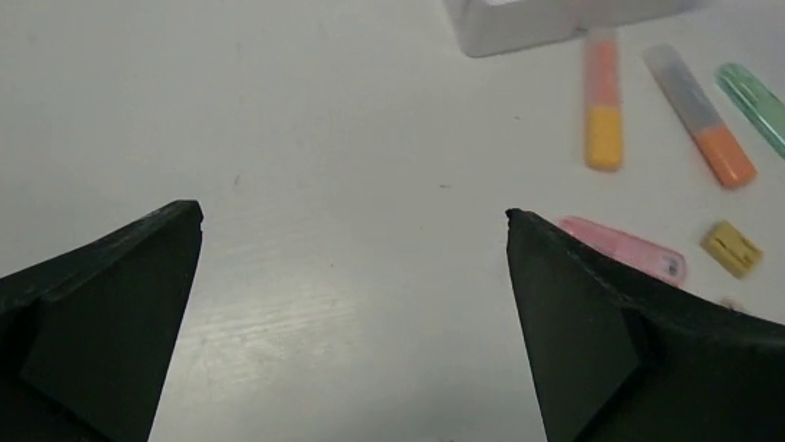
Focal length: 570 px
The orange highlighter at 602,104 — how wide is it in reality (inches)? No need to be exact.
1 in
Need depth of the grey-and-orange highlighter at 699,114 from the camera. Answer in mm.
408 mm
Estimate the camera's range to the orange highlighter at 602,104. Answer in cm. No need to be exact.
41 cm
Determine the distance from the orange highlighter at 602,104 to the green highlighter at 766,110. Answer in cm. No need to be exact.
13 cm
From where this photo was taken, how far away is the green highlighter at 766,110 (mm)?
417 mm
